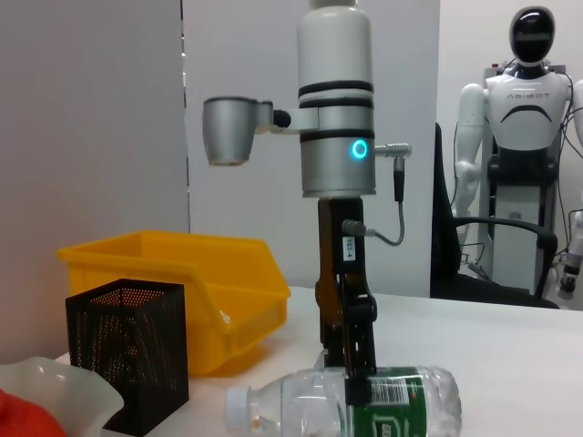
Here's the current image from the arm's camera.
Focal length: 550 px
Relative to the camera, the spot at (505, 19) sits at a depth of 246.5 cm.
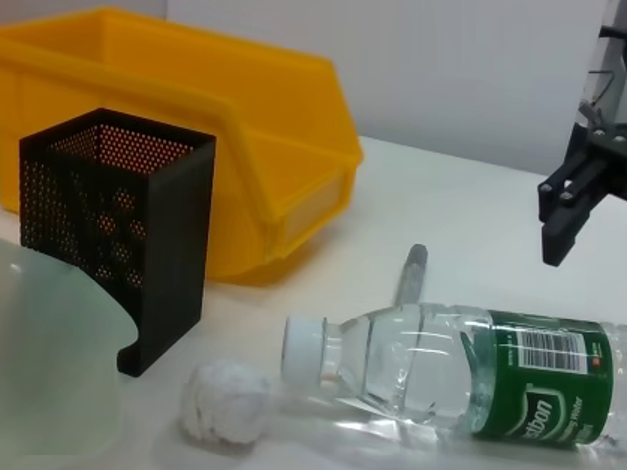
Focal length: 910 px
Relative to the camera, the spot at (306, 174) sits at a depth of 61.7 cm.
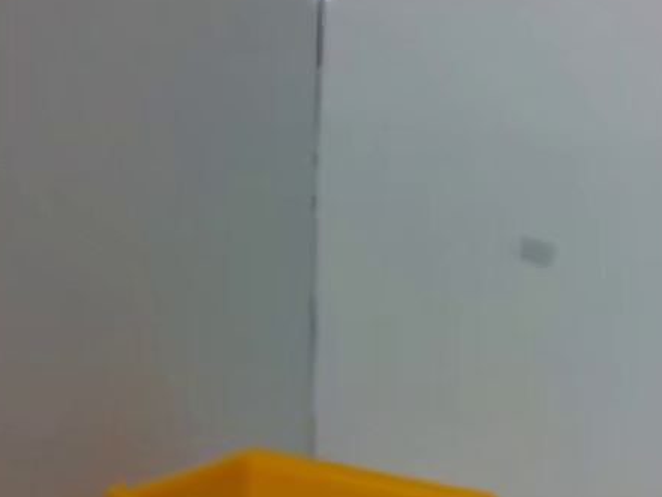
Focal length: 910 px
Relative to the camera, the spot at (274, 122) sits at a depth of 75.1 cm.
